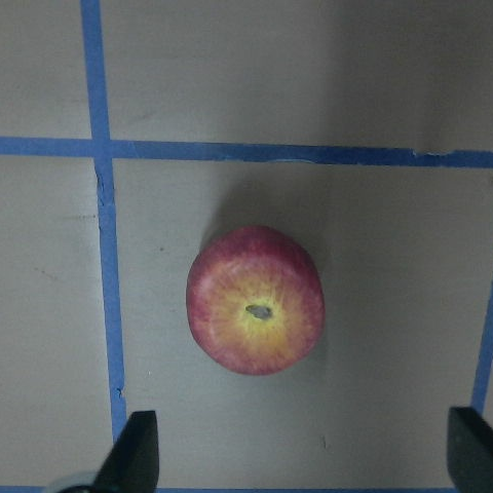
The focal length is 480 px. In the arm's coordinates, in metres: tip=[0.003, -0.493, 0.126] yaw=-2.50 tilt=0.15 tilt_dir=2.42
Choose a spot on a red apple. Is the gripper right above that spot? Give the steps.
Red apple: at (254, 287)
Where the gripper would land: (283, 325)
Gap right in the image: about -0.014 m
Gap up in the image: about 0.021 m
Image right, in the arm's axes = (cos(yaw), sin(yaw)) = (cos(-2.50), sin(-2.50)) = (-0.801, -0.598)
Image up, in the arm's axes = (-sin(yaw), cos(yaw)) = (0.598, -0.801)
Move = gap right * image right + gap up * image up = -0.014 * (-0.801, -0.598) + 0.021 * (0.598, -0.801) = (0.024, -0.008) m
New position = tip + move = (0.003, -0.493) + (0.024, -0.008) = (0.027, -0.501) m
Distance to move = sqrt(0.024^2 + (-0.008)^2) = 0.025 m
Lined up (within 0.02 m)? 0.025 >= 0.02, so no
